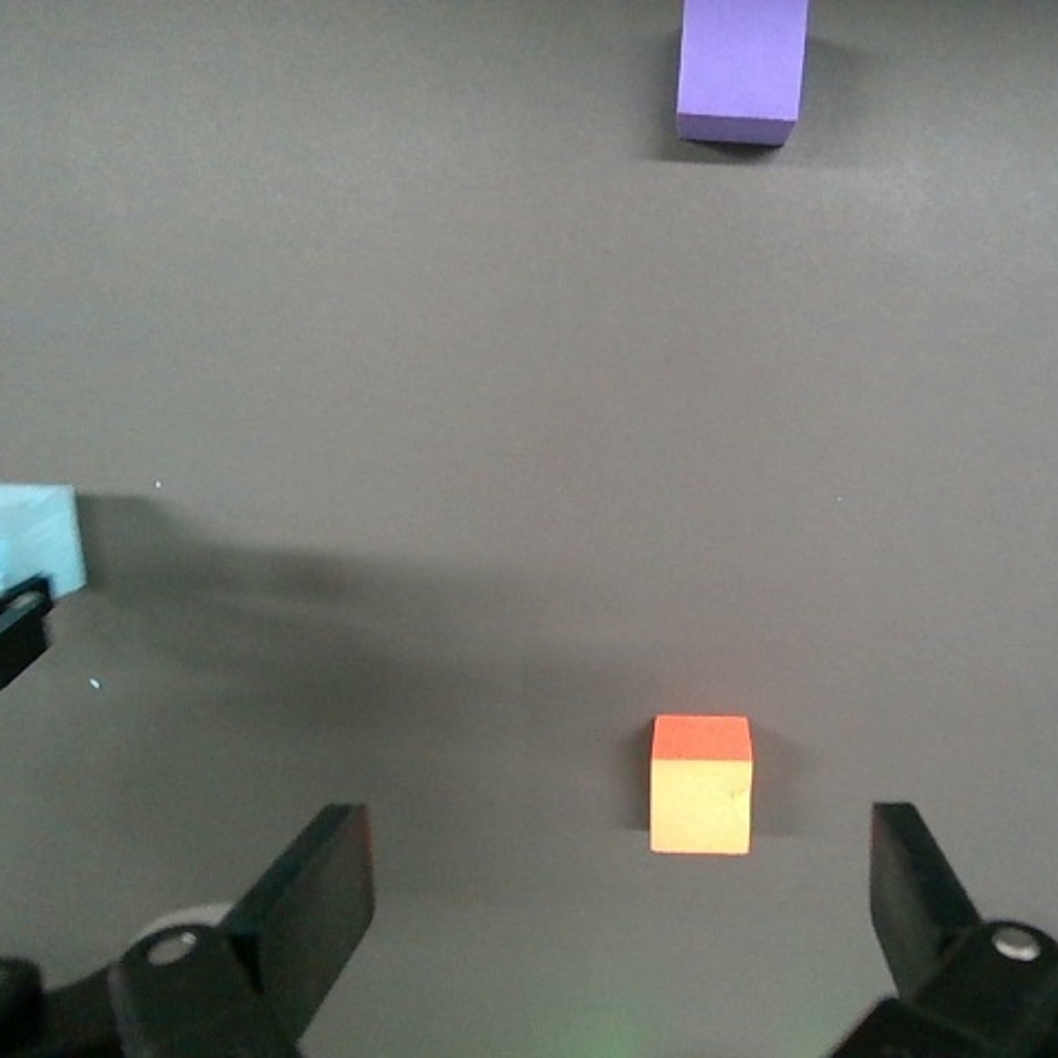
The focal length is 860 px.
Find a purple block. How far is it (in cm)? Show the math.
Pixel: (746, 45)
Opposite edges: (682, 66), (801, 73)
Size in pixels = sqrt((801 - 682)^2 + (73 - 66)^2) = 119 px
Physical size: about 6.0 cm
Distance from the camera = focal length * physical size / size in pixels = 860 * 6.0 / 119 = 43.4 cm
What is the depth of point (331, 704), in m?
0.569
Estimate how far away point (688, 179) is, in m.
0.490
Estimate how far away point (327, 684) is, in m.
0.566
